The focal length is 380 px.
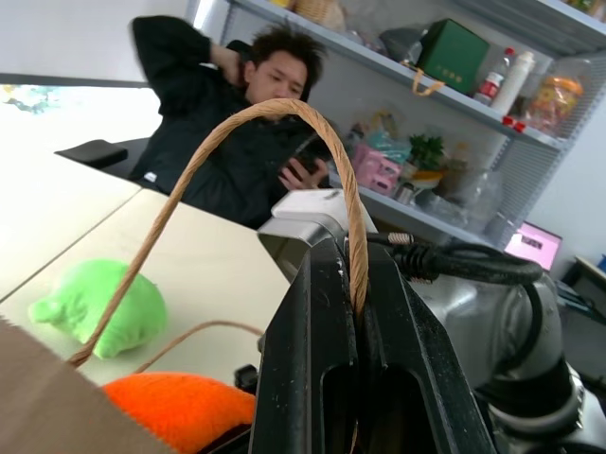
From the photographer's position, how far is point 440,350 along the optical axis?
63 mm

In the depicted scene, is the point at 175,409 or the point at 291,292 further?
the point at 175,409

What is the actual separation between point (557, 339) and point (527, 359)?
24 mm

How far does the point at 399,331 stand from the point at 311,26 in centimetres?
142.8

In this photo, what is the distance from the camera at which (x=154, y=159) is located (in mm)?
920

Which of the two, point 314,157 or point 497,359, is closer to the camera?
point 497,359

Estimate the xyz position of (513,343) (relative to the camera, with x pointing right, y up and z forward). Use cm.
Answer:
(12.9, -7.2, 22.6)

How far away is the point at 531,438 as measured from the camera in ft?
0.857

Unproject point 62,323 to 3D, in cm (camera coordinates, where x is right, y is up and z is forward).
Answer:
(-18.5, -7.5, 28.5)

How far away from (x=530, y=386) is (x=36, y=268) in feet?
1.434

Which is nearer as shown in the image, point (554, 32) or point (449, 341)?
point (449, 341)

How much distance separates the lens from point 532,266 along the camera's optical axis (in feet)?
0.679

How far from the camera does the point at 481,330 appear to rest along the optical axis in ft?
0.684

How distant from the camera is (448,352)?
2.48 inches

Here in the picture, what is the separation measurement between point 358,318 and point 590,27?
5.065ft

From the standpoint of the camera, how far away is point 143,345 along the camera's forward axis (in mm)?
331

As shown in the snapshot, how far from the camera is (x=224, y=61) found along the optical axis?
0.960m

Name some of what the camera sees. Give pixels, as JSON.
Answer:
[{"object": "light green plush toy", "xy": [99, 308]}]
